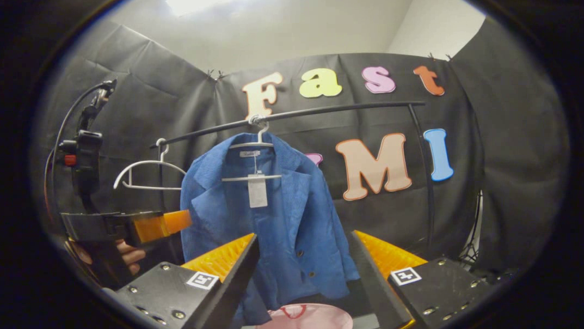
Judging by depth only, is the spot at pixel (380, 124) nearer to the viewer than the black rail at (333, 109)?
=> No
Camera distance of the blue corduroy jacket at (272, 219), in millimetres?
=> 441 mm
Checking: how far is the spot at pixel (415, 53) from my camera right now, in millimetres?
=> 939 mm
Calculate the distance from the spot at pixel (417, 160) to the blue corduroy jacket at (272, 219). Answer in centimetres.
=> 73.6 cm
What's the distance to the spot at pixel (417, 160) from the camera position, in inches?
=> 27.5 in
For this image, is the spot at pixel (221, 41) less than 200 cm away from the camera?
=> Yes
